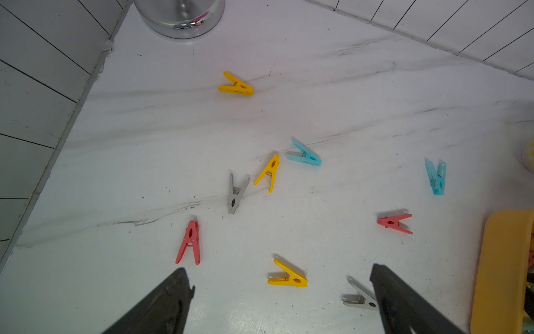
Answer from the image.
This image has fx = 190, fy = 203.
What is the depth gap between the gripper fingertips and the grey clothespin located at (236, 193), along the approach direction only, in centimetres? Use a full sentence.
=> Along the tool axis, the grey clothespin located at (236, 193) sits beyond the tool tip by 17.5 centimetres.
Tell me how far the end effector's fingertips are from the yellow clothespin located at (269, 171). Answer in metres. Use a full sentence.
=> The Euclidean distance from the gripper fingertips to the yellow clothespin located at (269, 171) is 0.200 metres.
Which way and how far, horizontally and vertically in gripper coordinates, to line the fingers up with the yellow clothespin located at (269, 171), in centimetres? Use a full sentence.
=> Move the gripper 0.7 centimetres to the left and 4.8 centimetres down.
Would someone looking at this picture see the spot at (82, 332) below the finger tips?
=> Yes.
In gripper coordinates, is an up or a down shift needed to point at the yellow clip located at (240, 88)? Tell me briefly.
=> Move the gripper up.
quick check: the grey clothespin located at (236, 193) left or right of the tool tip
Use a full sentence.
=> In the photo, the grey clothespin located at (236, 193) is found to the left of the gripper.
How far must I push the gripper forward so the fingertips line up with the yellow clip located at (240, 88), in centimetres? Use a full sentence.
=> Projected onto the approach axis, the distance from the fingertips to the yellow clip located at (240, 88) comes to 26.6 centimetres.
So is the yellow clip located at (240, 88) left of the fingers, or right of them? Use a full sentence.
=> From the hand's current position, the yellow clip located at (240, 88) is to the left.
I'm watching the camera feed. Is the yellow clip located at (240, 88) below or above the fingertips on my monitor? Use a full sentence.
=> In the picture, the yellow clip located at (240, 88) is above the fingertips.
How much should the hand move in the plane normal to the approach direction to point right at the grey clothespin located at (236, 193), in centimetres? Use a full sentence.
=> The gripper should go 5.7 centimetres to the left and 7.3 centimetres down.
